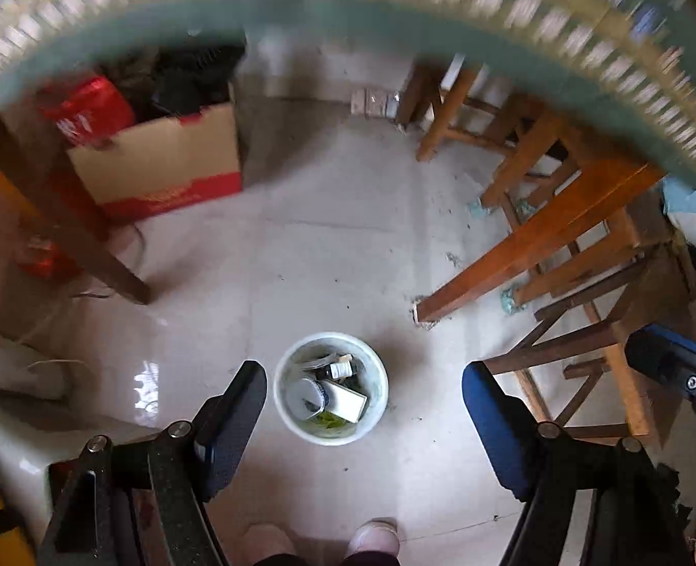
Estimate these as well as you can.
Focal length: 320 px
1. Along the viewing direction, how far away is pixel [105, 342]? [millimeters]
It's 571 millimeters away.
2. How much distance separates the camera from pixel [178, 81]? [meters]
0.435 meters.
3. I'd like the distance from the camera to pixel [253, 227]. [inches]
29.2 inches from the camera.
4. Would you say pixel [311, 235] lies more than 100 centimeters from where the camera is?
Nope.
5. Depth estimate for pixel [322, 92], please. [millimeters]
Estimated at 921 millimeters.
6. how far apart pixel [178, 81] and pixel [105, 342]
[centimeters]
approx 58.6 centimeters
